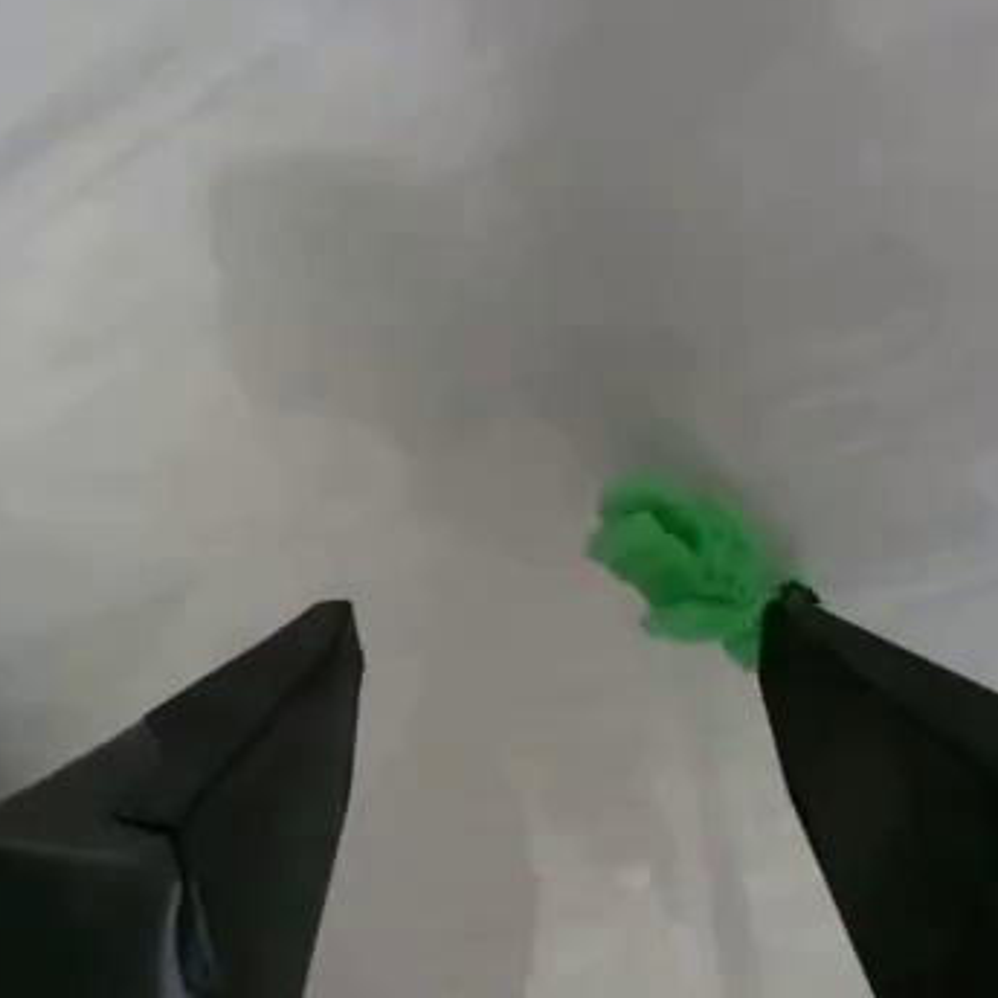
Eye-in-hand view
how far do I still have to push forward to be even with the green trinket near [726, 607]
Measure in metres. 0.012m.
Is the green trinket near [726, 607] to your left, gripper-wise? Write 1 for yes and 0 for no. 0
